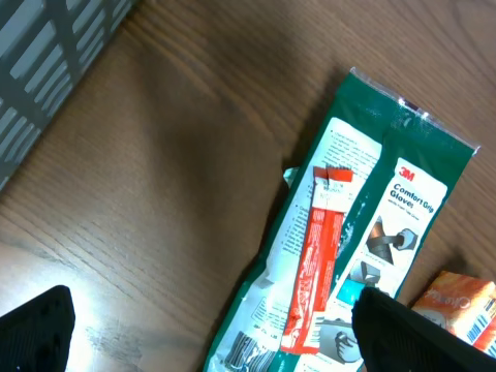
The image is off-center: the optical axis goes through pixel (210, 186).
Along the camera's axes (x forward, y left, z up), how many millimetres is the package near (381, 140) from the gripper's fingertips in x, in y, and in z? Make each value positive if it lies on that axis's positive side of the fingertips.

(180, -141, 72)

